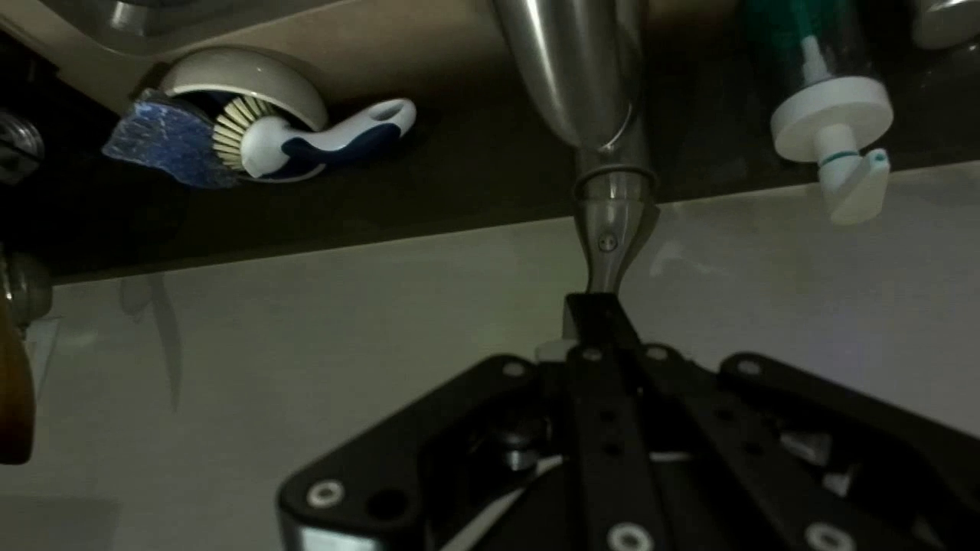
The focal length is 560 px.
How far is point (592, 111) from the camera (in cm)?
19.4
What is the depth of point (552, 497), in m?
0.087
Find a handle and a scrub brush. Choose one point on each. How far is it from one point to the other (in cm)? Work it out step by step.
Handle: pixel (338, 146), depth ≈ 43.1 cm
Scrub brush: pixel (256, 140), depth ≈ 43.2 cm
Gap in the image plane ≈ 6.4 cm
Depth gap = 43.2 − 43.1 = 0.1 cm
Distance = √(gap in the image plane² + depth gap²) = √(6.4² + 0.1²) = 6.4 cm
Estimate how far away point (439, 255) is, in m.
0.471
